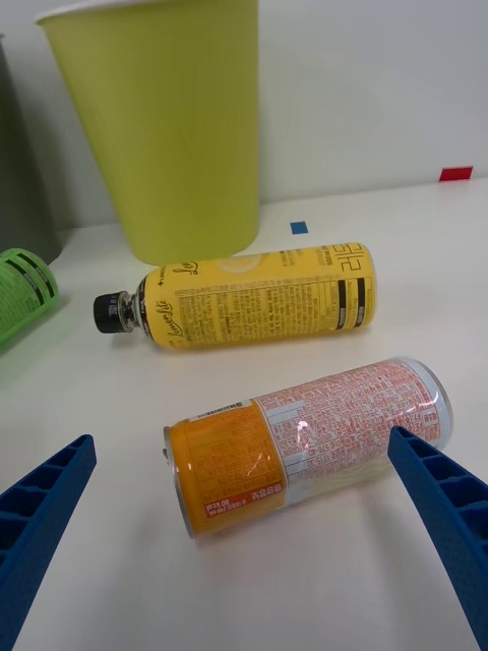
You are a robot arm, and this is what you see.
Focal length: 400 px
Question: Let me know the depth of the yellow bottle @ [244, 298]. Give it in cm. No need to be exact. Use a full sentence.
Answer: The yellow bottle @ [244, 298] appears at a camera distance of 28 cm.

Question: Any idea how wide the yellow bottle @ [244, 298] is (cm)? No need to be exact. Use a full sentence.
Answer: Side to side, the width of the yellow bottle @ [244, 298] is about 7 cm.

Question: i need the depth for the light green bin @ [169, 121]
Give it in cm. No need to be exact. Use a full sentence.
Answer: The range from the camera to the light green bin @ [169, 121] is 34 cm.

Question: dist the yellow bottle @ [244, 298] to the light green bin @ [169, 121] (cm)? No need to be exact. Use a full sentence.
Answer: In the real scene, the yellow bottle @ [244, 298] and the light green bin @ [169, 121] are separated by 19 cm, point to point.

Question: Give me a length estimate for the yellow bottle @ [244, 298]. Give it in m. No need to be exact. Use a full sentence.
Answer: The span of the yellow bottle @ [244, 298] along its longest direction is 0.20 m.

